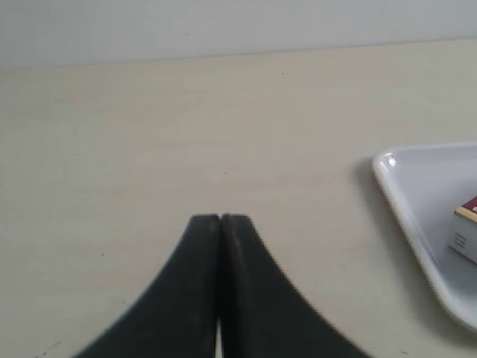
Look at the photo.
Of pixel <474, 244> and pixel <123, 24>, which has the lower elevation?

pixel <474, 244>

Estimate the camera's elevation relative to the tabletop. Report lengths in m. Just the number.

0.276

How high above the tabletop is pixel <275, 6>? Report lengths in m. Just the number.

0.064

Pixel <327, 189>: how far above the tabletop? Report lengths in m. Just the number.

0.000

